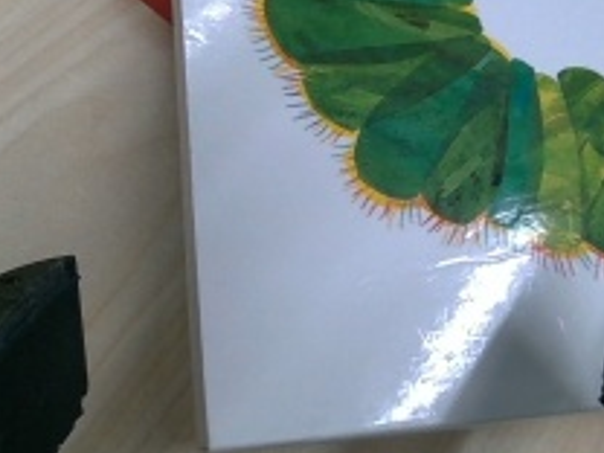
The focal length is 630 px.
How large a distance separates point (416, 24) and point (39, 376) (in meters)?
0.09

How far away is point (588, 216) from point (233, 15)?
7.5cm

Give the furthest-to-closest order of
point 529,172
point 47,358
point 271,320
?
1. point 529,172
2. point 271,320
3. point 47,358

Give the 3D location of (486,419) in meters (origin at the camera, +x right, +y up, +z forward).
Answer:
(0.029, -0.031, 0.099)

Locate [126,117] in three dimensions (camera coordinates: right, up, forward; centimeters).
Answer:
(-3.6, 2.2, 13.1)

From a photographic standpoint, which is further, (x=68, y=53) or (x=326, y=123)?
(x=68, y=53)

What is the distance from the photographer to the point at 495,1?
0.13m

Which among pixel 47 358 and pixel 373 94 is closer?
pixel 47 358

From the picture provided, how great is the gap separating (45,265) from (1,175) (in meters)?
0.05

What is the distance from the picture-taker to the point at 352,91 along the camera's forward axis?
115 mm

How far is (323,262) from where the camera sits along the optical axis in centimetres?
10.2

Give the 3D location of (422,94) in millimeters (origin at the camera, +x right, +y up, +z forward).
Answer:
(22, 25, 119)

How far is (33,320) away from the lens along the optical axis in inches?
2.85

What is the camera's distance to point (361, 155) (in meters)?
0.11

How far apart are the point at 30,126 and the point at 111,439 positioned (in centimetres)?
6.3

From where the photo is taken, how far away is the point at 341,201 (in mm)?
107

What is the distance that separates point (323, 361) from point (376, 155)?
0.123 ft

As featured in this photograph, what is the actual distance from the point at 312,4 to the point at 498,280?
0.202 feet

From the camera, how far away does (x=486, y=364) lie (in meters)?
0.10

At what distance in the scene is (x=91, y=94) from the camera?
131 mm

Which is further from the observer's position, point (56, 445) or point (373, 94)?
point (373, 94)

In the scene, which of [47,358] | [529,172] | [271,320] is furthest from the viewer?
[529,172]

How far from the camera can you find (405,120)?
11.6cm
